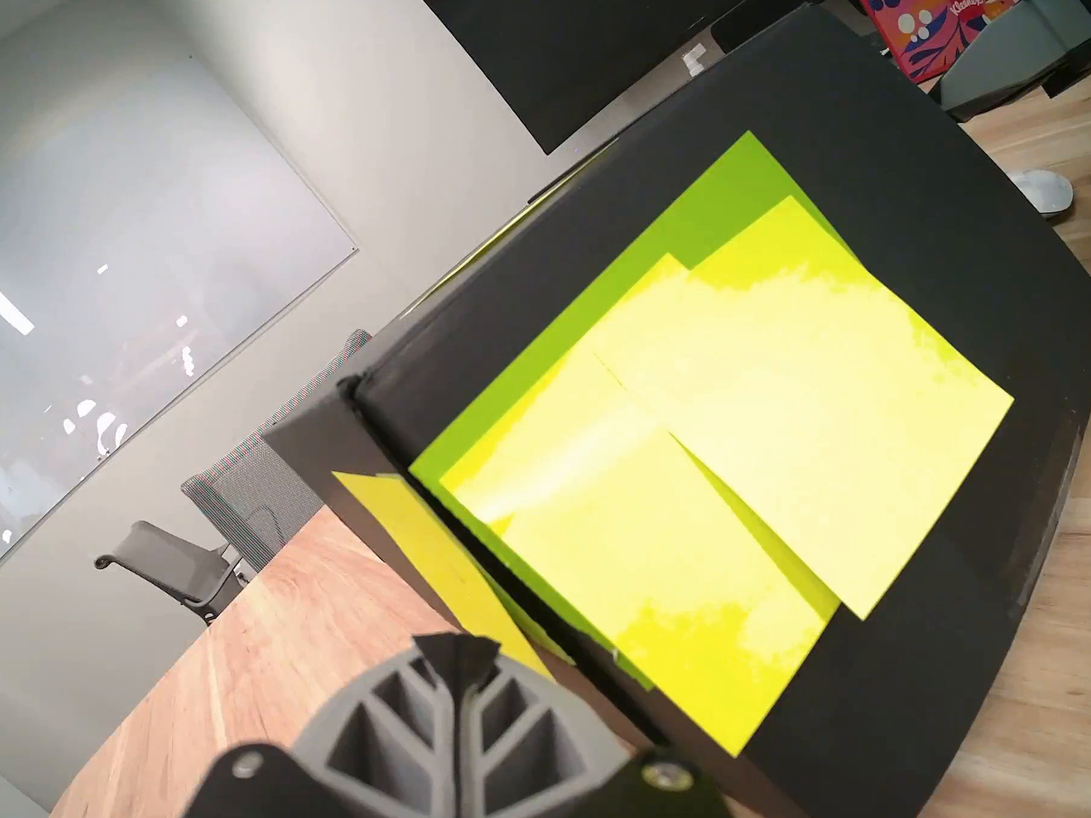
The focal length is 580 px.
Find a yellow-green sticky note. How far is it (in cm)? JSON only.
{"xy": [797, 377], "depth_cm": 12.1}
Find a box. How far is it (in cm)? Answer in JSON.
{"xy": [867, 725], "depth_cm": 11.1}
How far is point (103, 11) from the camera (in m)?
2.219
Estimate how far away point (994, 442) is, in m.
0.130
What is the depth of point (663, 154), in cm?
13.7
